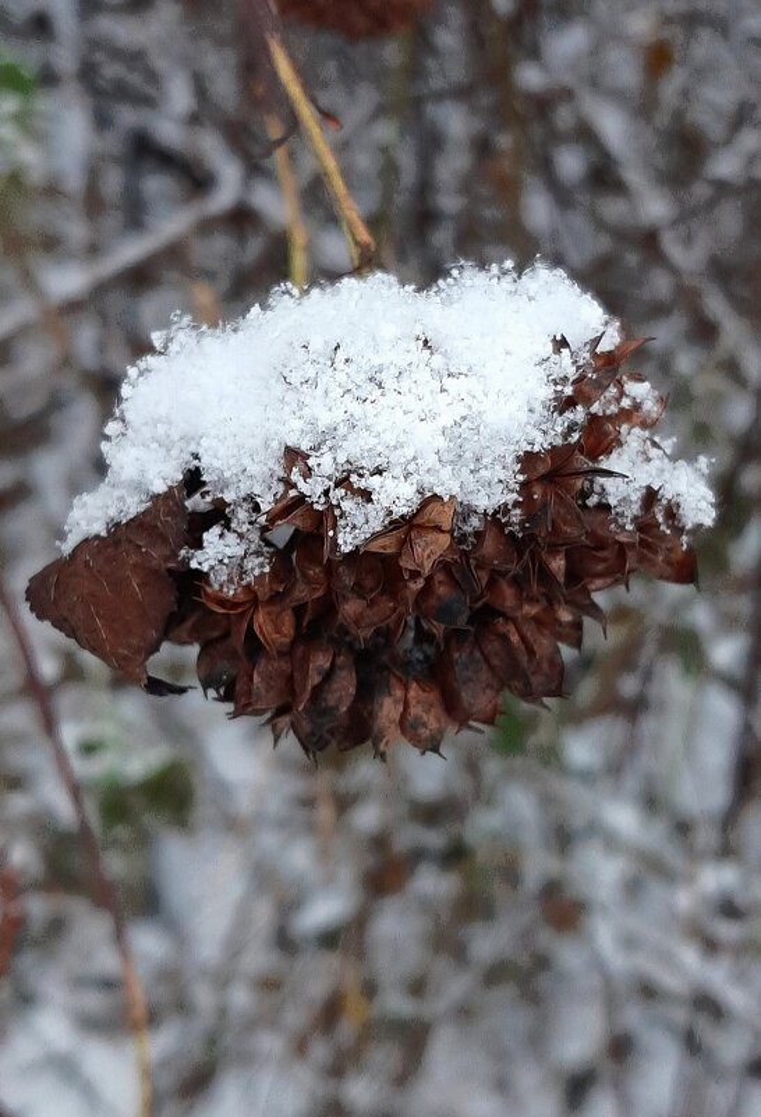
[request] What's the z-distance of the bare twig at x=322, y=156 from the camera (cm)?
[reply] That's 10.0 cm.
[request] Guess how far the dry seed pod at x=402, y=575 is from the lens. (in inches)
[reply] Maybe 3.7 in.
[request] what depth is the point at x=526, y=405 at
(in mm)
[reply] 95 mm or so.
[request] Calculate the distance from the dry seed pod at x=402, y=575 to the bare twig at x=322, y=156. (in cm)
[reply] Somewhere around 3.3 cm.
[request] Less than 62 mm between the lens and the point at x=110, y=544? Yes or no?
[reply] no
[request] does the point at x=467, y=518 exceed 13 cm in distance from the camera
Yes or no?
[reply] no
